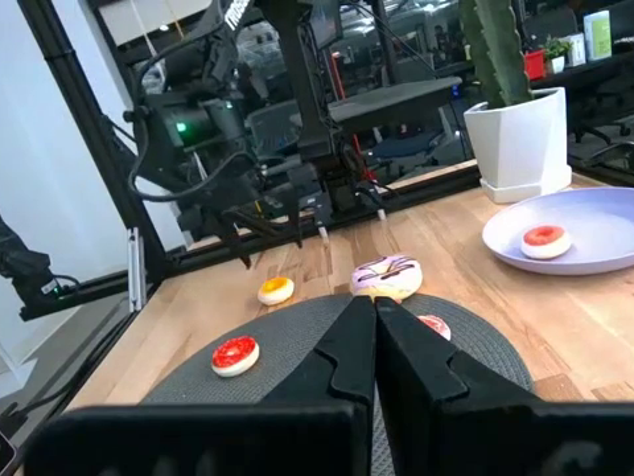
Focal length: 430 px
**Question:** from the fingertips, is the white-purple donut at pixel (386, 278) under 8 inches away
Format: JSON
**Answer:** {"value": false}

